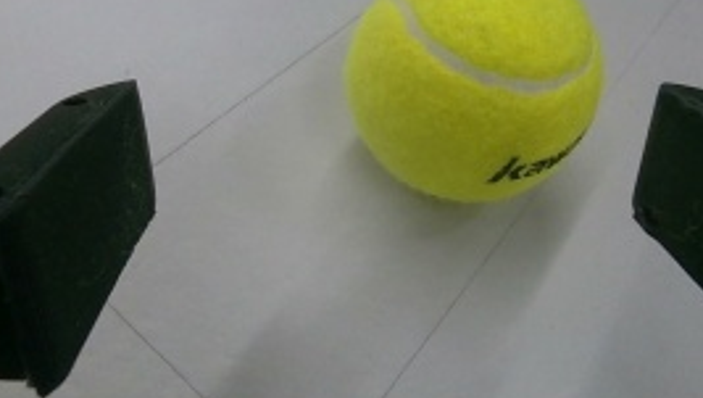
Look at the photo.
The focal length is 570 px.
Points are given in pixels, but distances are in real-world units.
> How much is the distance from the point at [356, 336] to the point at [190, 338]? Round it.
4 centimeters
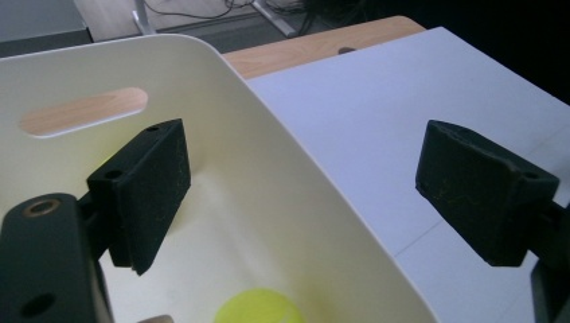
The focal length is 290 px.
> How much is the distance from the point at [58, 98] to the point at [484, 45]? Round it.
139 centimeters
